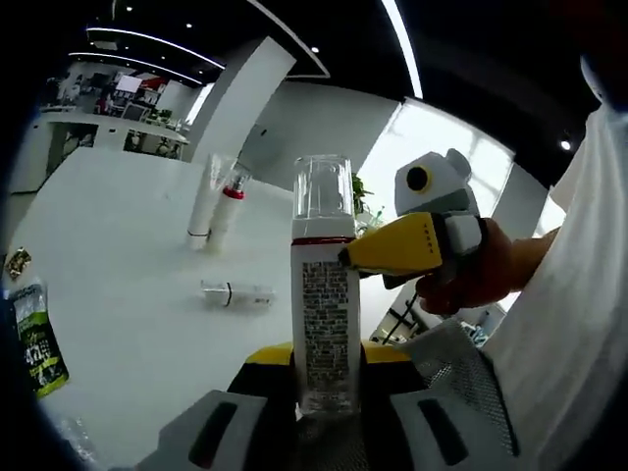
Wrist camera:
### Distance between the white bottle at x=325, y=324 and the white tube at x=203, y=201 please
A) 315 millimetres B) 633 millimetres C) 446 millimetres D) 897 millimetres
A)

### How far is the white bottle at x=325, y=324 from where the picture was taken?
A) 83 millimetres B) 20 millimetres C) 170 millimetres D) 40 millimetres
A)

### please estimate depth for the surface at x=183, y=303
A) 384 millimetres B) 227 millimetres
B)

